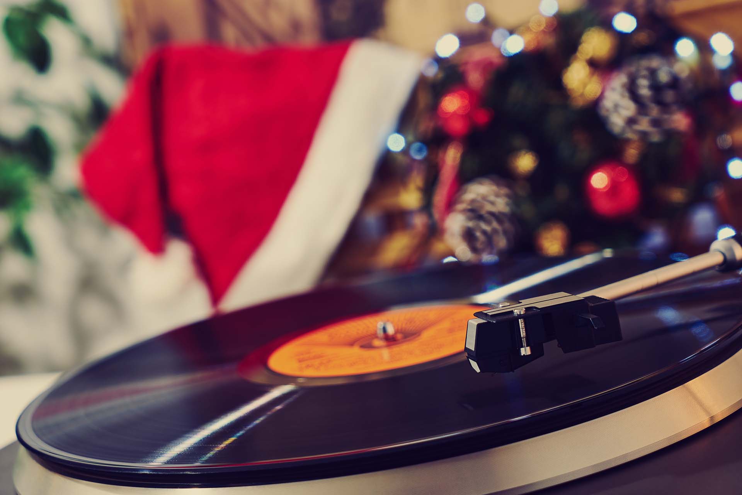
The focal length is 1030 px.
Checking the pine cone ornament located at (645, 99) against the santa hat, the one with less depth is the pine cone ornament.
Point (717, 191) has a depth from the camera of 74 centimetres.
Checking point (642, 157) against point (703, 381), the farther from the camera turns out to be point (642, 157).
